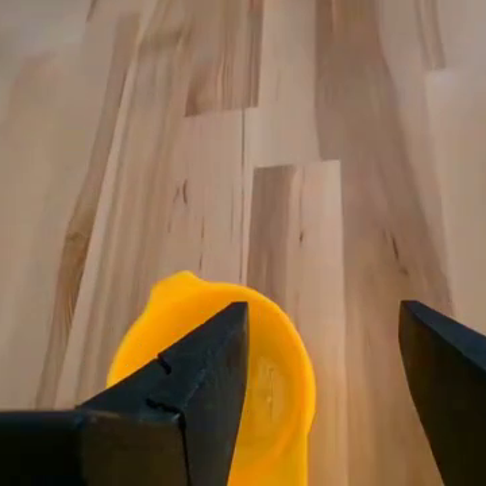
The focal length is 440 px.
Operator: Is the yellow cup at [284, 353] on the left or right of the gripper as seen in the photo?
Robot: left
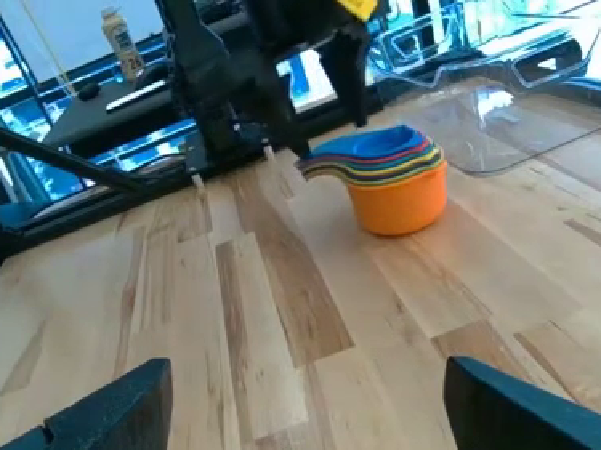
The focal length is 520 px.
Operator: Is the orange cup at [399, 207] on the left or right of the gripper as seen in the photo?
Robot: right
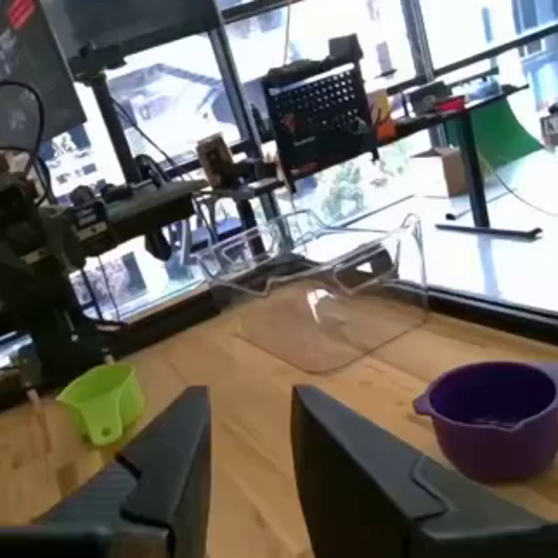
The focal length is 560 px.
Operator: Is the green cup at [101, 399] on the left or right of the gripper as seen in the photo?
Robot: left
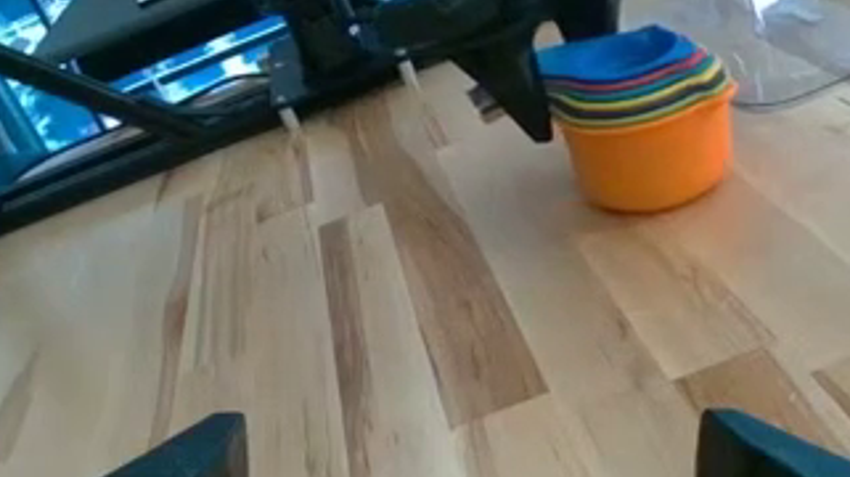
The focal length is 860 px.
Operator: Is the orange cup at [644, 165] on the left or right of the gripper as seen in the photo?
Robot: right
